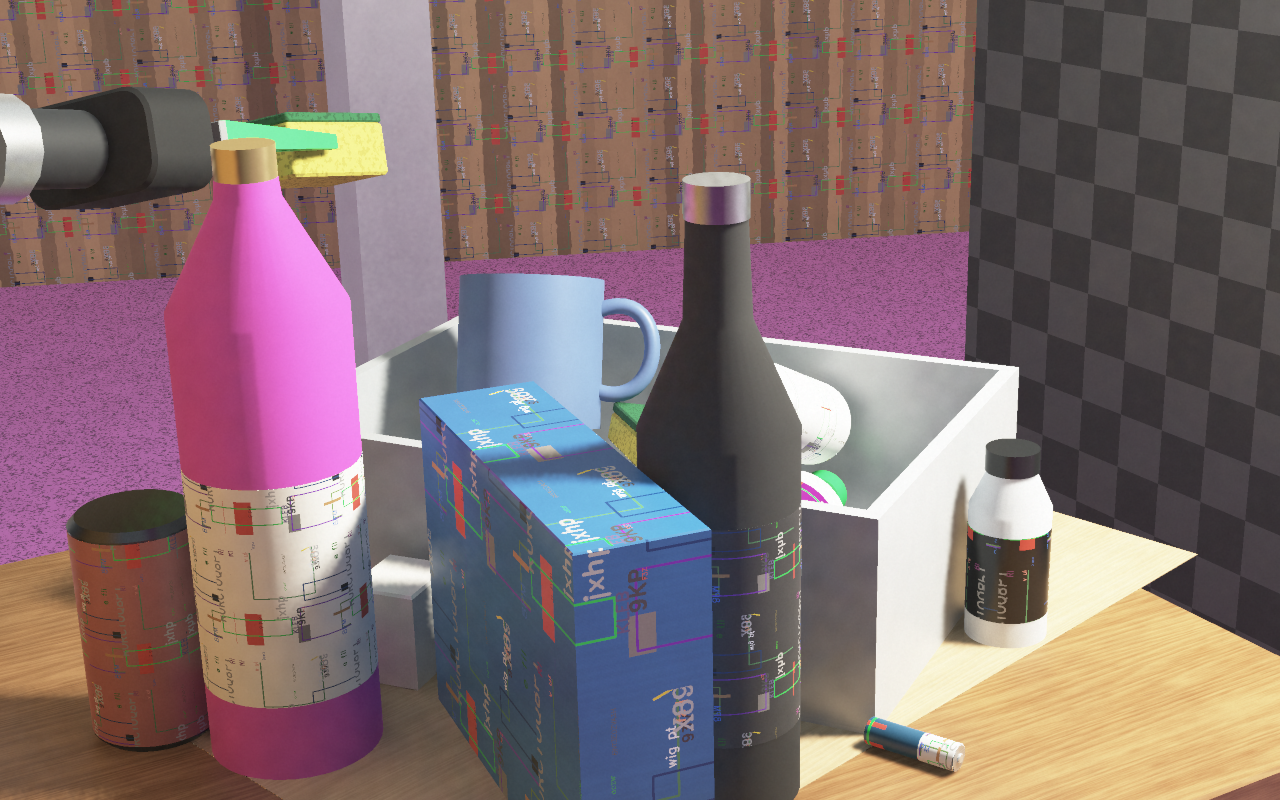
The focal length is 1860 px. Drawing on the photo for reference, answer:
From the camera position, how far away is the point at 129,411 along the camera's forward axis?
3.415 meters

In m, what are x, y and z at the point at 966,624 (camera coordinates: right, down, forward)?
(0.186, 0.128, 1.061)

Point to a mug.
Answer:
[546,338]

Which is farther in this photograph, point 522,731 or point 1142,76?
point 1142,76

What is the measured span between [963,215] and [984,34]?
3.101 meters

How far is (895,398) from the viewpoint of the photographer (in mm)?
1169

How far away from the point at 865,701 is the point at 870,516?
101 mm

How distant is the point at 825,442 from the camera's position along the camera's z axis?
3.704 feet

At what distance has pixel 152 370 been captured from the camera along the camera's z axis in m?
3.645

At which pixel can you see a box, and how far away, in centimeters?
(565, 604), 77.4 centimeters

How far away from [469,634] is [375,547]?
0.159 metres

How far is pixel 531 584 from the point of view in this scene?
814 millimetres

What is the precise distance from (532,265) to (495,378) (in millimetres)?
3220

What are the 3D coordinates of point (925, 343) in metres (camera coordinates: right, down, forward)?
(0.565, -0.112, 3.693)

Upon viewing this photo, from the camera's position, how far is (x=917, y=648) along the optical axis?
1008 millimetres

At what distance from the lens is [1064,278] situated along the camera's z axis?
4.737 ft

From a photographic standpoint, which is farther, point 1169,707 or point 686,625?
point 1169,707

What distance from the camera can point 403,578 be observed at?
3.336ft

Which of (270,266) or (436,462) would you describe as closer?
(270,266)
